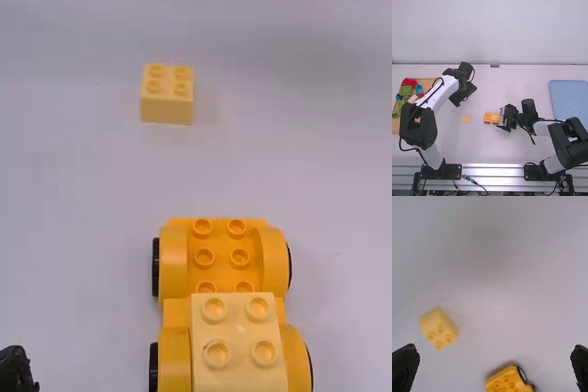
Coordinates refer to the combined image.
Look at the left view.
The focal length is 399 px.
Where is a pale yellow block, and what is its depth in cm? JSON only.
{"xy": [239, 379], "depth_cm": 13.3}
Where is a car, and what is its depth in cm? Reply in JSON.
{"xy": [222, 257], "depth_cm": 18.0}
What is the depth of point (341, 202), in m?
0.236
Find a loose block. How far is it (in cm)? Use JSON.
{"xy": [166, 95], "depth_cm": 24.2}
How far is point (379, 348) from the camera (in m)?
0.186
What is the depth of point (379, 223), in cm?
23.0
